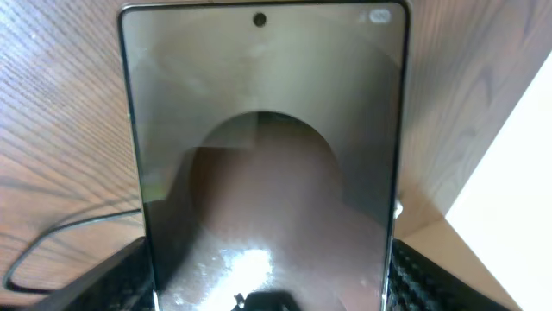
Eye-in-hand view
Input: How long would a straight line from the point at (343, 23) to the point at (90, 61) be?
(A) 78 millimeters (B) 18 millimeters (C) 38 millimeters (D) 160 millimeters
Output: D
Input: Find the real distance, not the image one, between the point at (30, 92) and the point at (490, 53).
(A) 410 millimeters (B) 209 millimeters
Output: A
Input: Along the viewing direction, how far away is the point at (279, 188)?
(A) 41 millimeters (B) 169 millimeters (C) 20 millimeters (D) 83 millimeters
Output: D
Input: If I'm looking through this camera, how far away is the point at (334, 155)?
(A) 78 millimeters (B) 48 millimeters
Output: A
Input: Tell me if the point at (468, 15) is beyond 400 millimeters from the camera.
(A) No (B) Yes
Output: A
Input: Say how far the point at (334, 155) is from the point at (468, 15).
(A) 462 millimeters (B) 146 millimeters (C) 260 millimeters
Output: C
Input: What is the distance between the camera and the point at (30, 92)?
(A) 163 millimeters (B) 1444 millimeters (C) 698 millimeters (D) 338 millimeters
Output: A
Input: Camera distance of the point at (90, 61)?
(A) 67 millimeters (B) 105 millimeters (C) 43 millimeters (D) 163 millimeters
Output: D
